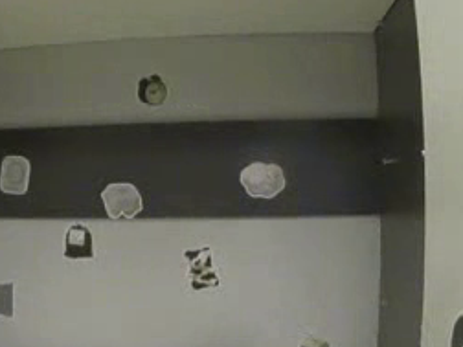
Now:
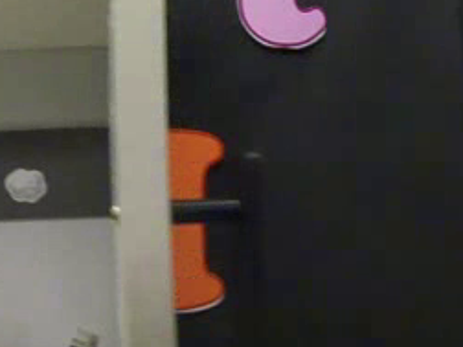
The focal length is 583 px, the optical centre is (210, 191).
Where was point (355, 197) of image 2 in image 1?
out of view
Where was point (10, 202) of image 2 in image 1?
[244, 198]
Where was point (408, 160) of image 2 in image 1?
out of view
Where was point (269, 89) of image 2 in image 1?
out of view
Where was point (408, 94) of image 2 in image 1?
out of view
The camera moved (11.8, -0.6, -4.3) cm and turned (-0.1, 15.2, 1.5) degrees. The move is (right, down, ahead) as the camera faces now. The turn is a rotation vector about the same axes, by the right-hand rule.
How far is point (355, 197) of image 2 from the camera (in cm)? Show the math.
Same point in image 1: out of view, so can't triangulate
Estimated depth ≈ 94.3 cm
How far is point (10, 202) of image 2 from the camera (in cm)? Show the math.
Same point in image 1: (244, 198)
Lens distortion: too large to triangulate
Estimated depth ≈ 72.1 cm
